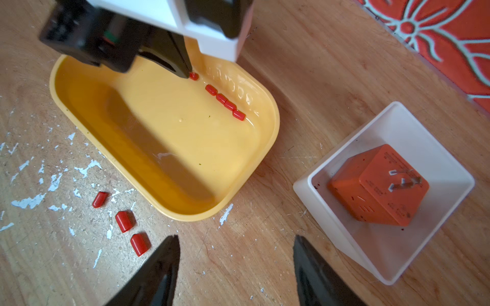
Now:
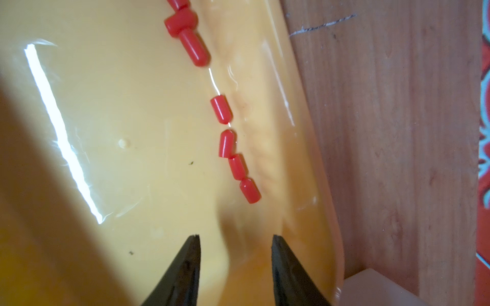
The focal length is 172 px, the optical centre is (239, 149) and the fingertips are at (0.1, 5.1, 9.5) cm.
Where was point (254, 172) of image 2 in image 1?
[239, 107]
